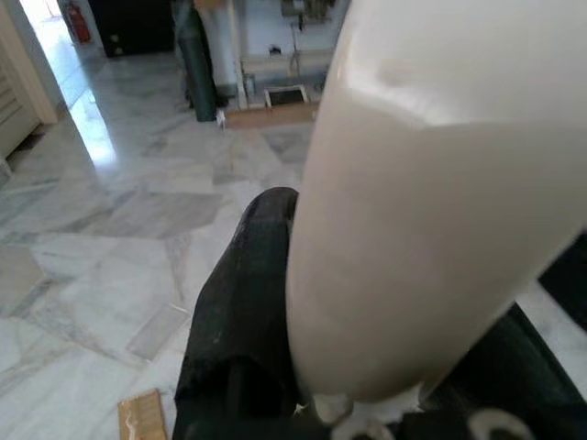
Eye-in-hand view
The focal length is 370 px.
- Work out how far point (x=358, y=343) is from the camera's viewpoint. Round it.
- I'd estimate 8 cm.
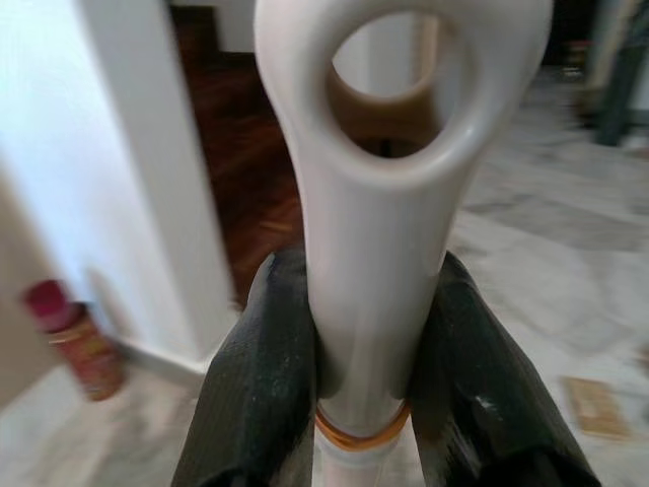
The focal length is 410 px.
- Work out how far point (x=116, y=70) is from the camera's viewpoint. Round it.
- I'd estimate 60 cm.
